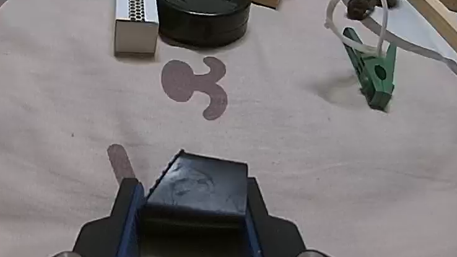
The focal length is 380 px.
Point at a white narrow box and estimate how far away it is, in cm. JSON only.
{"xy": [135, 4], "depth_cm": 16.7}
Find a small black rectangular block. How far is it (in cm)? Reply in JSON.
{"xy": [198, 187], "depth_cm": 10.2}
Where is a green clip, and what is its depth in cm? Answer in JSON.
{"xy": [375, 72], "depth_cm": 16.4}
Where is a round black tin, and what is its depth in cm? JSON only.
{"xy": [205, 8], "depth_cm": 17.5}
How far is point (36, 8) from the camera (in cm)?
19.0
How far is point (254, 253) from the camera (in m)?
0.083
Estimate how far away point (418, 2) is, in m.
0.238
